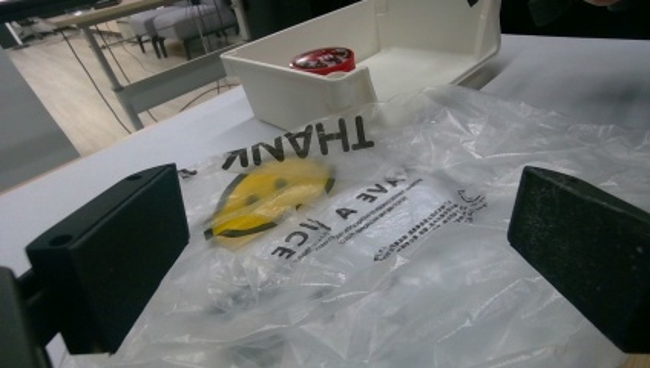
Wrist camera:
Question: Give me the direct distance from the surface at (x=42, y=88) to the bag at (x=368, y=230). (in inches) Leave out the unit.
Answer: 135.0

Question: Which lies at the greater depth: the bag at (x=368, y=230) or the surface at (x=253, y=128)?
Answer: surface at (x=253, y=128)

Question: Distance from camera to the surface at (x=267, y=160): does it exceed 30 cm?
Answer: No.

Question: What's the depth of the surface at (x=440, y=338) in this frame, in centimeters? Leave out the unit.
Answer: 16.1

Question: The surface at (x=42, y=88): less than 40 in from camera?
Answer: No.

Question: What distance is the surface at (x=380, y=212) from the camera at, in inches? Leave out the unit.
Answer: 9.6

